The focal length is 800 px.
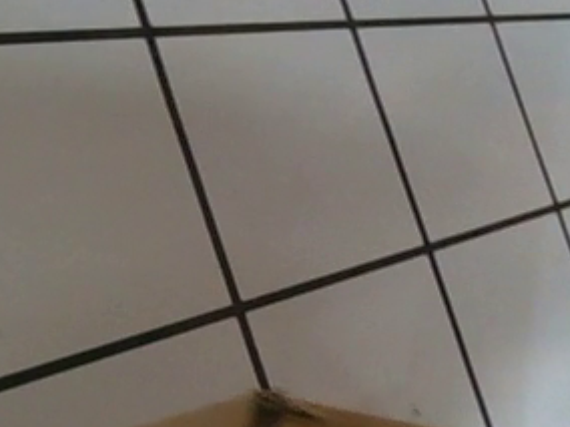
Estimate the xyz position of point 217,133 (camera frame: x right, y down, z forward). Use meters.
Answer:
(-0.024, -0.028, 0.284)

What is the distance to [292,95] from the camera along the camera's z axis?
31.0cm

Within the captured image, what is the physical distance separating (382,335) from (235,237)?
7.1cm

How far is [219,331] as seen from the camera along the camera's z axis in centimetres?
26.0

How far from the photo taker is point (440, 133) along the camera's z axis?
356 mm

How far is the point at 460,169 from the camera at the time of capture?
0.357m

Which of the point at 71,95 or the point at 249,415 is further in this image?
the point at 71,95

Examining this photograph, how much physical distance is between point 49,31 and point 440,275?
179 millimetres

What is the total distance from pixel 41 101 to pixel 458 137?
19.2 cm

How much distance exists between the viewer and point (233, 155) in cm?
28.5

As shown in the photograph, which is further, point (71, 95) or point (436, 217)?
point (436, 217)

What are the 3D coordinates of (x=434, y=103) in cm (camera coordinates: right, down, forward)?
(6.7, -4.9, 36.0)

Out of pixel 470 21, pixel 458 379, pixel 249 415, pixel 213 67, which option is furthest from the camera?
pixel 470 21

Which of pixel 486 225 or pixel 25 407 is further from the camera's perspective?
pixel 486 225

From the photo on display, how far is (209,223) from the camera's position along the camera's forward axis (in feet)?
0.886

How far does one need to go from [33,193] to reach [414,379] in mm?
159

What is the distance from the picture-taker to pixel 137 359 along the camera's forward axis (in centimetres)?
24.0

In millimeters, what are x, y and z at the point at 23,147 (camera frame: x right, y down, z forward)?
(-78, -20, 239)

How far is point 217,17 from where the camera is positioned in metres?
0.299

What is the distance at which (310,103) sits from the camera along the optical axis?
12.35 inches

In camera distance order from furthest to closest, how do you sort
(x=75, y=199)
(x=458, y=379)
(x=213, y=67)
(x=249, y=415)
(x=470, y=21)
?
(x=470, y=21), (x=458, y=379), (x=213, y=67), (x=75, y=199), (x=249, y=415)

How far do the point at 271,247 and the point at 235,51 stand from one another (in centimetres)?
7.5

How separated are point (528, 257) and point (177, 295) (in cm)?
18.7
